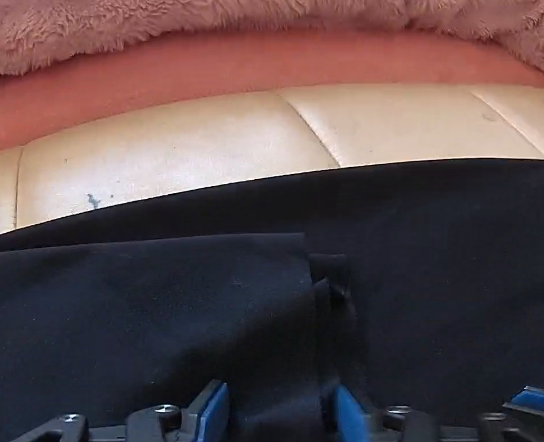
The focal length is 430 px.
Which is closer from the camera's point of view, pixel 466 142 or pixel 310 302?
pixel 310 302

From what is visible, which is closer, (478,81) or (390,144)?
(390,144)

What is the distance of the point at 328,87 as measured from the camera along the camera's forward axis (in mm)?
351

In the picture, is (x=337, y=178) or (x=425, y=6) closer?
(x=337, y=178)

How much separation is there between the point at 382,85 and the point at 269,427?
31.6 cm

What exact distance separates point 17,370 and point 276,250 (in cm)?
12.1

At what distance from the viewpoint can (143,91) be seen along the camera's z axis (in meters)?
0.323

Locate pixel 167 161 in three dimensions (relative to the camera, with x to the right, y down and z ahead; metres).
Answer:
(-0.066, -0.040, 0.269)

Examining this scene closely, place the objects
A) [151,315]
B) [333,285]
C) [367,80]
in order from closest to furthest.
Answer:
[151,315] < [333,285] < [367,80]

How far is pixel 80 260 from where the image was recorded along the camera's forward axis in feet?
0.569

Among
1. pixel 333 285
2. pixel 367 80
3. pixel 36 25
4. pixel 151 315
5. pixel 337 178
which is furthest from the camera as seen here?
pixel 367 80

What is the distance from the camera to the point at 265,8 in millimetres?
366

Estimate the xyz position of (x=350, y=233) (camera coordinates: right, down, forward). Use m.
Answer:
(0.040, 0.006, 0.217)

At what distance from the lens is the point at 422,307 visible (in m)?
0.195

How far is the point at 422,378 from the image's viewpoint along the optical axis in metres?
0.177

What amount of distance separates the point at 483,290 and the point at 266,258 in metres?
0.119

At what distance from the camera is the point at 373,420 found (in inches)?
3.91

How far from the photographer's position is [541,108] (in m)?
0.390

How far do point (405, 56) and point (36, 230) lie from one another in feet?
1.247

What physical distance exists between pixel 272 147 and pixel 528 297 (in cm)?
18.5

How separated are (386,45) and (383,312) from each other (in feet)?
1.084

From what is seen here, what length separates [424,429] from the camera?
3.28 inches

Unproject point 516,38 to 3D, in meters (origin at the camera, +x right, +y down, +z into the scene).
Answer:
(0.313, -0.254, 0.461)
